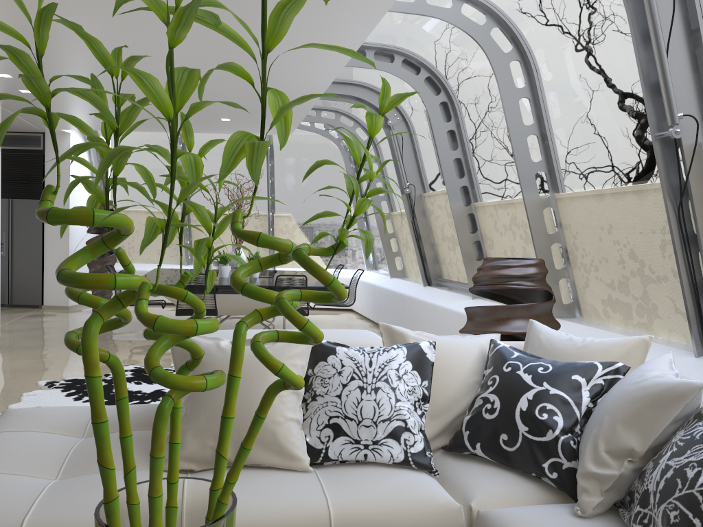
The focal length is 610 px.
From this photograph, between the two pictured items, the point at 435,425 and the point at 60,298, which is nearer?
the point at 435,425

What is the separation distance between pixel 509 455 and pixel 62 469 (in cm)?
165

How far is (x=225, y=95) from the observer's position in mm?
6906

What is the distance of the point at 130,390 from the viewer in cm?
506

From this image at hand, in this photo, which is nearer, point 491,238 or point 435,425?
point 435,425

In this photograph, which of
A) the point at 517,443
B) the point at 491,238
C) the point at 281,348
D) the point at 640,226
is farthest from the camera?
the point at 491,238

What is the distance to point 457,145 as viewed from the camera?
252 inches

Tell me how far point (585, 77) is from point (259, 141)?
3944 mm

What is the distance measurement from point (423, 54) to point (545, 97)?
1.69 meters

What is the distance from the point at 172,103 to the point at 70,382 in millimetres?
5239

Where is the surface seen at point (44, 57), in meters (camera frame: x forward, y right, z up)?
(5.57, -2.81, 1.89)

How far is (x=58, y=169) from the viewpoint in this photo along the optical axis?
2.64ft

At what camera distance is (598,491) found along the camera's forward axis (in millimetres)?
1904

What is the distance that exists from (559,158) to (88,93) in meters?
4.48

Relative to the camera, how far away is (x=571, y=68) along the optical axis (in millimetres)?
4326

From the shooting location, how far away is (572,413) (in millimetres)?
2216

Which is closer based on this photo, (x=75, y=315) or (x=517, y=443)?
(x=517, y=443)

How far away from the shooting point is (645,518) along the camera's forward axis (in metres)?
1.72

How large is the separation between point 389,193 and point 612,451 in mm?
7579

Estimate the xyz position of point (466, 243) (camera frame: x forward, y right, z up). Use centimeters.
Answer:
(639, 121, 21)

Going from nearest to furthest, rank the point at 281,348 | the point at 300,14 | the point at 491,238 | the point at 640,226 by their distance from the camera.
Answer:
the point at 281,348
the point at 640,226
the point at 300,14
the point at 491,238

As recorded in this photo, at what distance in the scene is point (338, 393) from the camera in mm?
2348

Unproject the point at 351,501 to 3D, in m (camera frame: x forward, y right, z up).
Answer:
(2.02, 0.00, -0.79)
